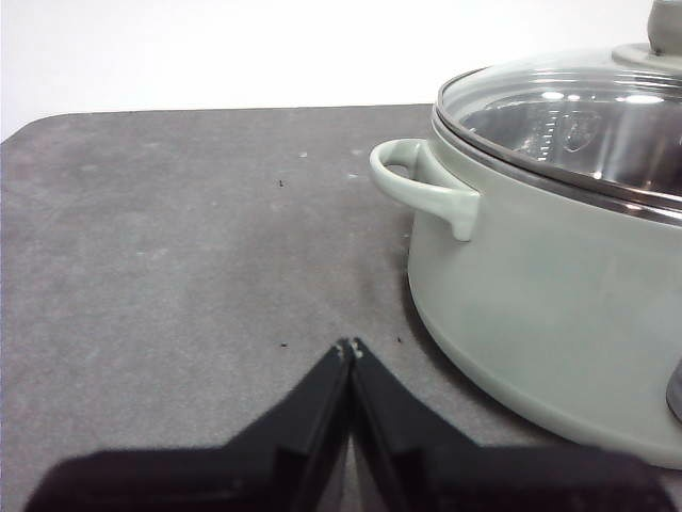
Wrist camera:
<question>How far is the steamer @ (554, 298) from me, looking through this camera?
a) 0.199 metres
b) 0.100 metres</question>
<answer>a)</answer>
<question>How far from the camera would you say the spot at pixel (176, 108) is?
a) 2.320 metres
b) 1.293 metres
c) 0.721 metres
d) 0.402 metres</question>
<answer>c)</answer>
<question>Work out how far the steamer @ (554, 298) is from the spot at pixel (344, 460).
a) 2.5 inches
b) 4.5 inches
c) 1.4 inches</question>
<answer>b)</answer>
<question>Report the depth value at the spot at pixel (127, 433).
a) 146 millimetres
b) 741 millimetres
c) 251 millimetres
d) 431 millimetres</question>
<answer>c)</answer>
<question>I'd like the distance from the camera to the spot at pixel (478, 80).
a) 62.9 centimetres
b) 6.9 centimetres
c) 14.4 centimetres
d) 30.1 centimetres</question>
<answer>d)</answer>
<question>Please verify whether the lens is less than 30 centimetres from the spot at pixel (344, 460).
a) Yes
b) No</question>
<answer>a)</answer>
